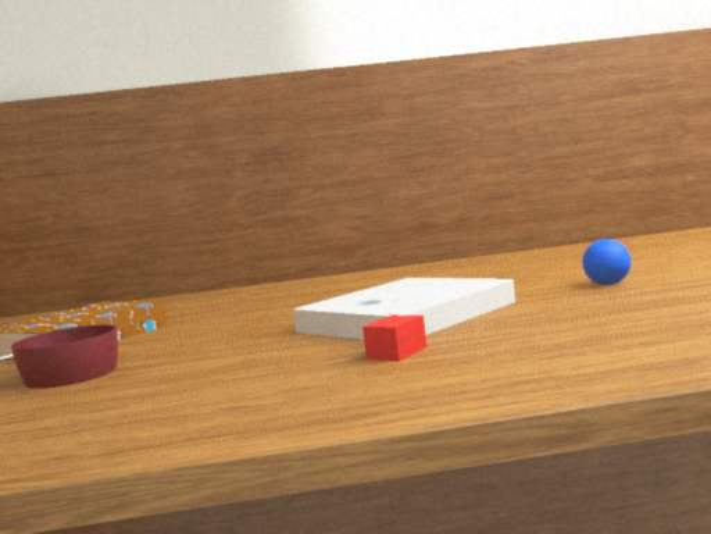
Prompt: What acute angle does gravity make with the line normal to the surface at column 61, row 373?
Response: 78°

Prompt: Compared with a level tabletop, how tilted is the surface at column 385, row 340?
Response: 90°

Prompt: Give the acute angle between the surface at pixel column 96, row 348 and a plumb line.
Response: 4°

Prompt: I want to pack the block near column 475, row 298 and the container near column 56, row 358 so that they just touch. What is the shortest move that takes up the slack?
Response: 19.0 centimetres

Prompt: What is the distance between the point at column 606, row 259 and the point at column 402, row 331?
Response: 33.7 centimetres

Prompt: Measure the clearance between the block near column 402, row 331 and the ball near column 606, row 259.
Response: 29.4 centimetres

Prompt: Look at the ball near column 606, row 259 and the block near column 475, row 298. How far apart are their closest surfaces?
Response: 10.1 centimetres

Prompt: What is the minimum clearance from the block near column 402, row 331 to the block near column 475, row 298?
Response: 0.9 centimetres

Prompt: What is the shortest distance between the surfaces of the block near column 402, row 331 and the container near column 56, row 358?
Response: 26.1 centimetres

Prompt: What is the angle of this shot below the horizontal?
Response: 7°

